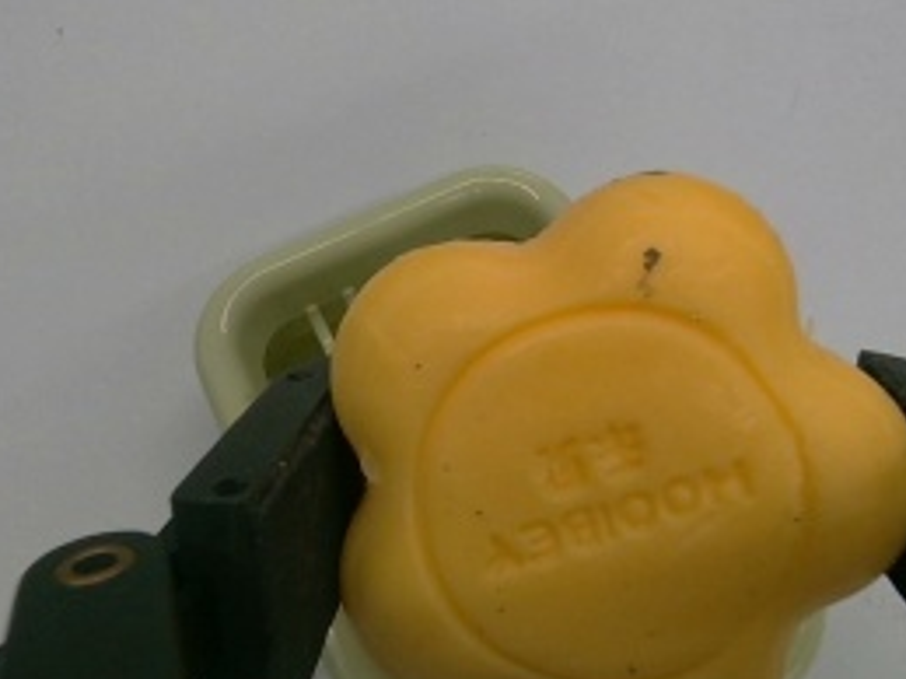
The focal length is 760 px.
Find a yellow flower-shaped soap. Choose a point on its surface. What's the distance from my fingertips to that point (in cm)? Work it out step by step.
Where the fingertips would meet: pixel (593, 411), depth ≈ 11.4 cm
Yellow flower-shaped soap: pixel (645, 467), depth ≈ 6.8 cm
Forward = object depth - fingertip depth = 6.8 - 11.4 = -4.6 cm
Right of the fingertips ≈ 0.1 cm
Down from the fingertips ≈ 0.2 cm
Distance = sqrt(forward^2 + right^2 + down^2) = sqrt((-4.6)^2 + 0.1^2 + 0.2^2) = 4.6 cm
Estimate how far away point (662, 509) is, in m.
0.07
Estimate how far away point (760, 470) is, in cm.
6.8
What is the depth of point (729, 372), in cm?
6.7
